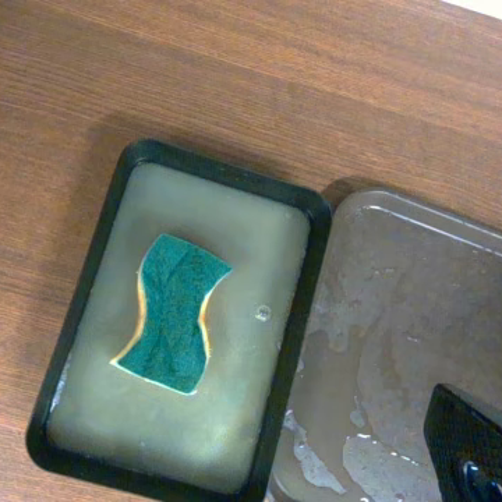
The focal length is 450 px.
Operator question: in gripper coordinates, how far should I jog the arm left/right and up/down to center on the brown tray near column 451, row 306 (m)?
Right 0.23 m, then down 0.16 m.
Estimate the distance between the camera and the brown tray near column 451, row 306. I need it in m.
0.43 m.
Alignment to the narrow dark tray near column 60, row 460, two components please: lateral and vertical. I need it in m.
Left 0.11 m, then down 0.23 m.
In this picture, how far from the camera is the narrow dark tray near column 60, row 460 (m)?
0.35 m.
